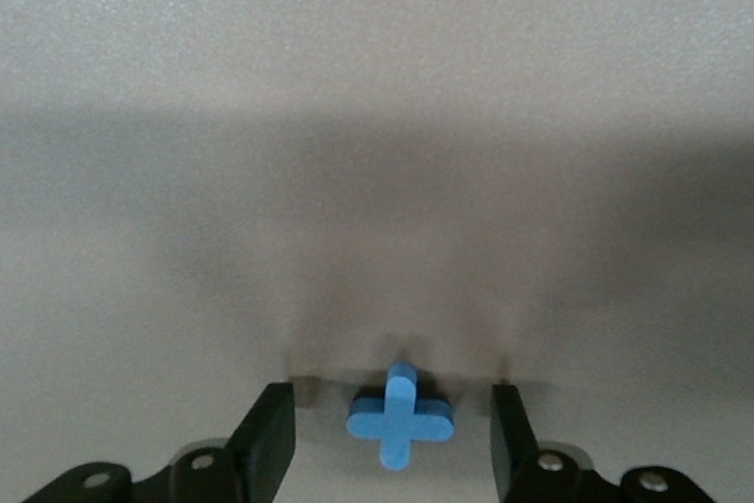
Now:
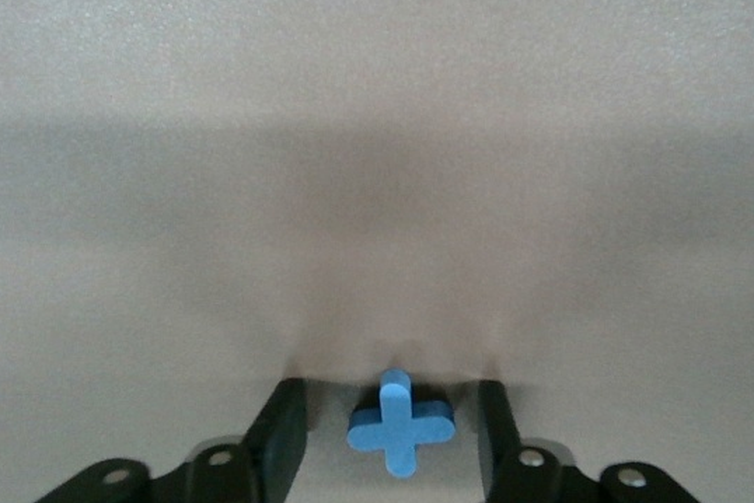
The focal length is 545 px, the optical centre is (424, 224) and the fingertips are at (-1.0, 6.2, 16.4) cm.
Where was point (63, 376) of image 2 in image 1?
[60, 368]
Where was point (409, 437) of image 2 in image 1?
[407, 432]
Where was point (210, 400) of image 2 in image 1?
[208, 392]
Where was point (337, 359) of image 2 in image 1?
[338, 351]
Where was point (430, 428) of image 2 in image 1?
[430, 425]
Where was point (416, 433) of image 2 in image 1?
[415, 429]
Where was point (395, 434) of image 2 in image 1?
[394, 427]
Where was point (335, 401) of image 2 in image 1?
[336, 389]
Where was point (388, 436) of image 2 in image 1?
[387, 428]
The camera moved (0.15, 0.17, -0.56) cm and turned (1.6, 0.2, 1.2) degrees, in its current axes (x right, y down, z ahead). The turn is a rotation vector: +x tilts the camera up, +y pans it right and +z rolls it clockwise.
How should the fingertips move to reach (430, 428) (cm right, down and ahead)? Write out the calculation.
Same point in image 1: (430, 425)
Lens distortion: small
Corrected for the turn = (430, 425) rotated by (-1.6, -0.2, -1.2) degrees = (433, 442)
Shift in y = 442 − 428 = 14 px
Pixels from centre = 442 − 224 = 218 px
Depth = (focal length × move down − pixels from centre × move ahead) ÷ shift = (545 × 0.17 − 218 × (-0.56)) ÷ 14 = (92.65 − (-122.08)) ÷ 14 = 214.73 ÷ 14 = 15.3 cm
Right of the camera = (x − centre x) × depth ÷ focal length = (430 − 424) × 15.3 ÷ 545 = 0.2 cm
Down from the camera = (y − centre y) × depth ÷ focal length = (428 − 224) × 15.3 ÷ 545 = 5.7 cm
From the fingertips = (right, down, depth) − fingertips = (0.2, 5.7, 15.3) − (-1.0, 6.2, 16.4) = (1.2, -0.5, -1.1) cm
Between the fingers? yes
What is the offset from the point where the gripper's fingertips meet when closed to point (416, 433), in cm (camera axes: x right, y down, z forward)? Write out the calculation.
Same point in image 1: (415, 429)
Lens distortion: small
Corrected for the turn = (415, 429) rotated by (-1.6, -0.2, -1.2) degrees = (417, 447)
Shift in y = 447 − 433 = 14 px
Pixels from centre = 447 − 224 = 223 px
Depth = (focal length × move down − pixels from centre × move ahead) ÷ shift = (545 × 0.17 − 223 × (-0.56)) ÷ 14 = (92.65 − (-124.88)) ÷ 14 = 217.53 ÷ 14 = 15.5 cm
Right of the camera = (x − centre x) × depth ÷ focal length = (416 − 424) × 15.5 ÷ 545 = -0.2 cm
Down from the camera = (y − centre y) × depth ÷ focal length = (433 − 224) × 15.5 ÷ 545 = 5.9 cm
From the fingertips = (right, down, depth) − fingertips = (-0.2, 5.9, 15.5) − (-1.0, 6.2, 16.4) = (0.8, -0.3, -0.9) cm
Between the fingers? yes
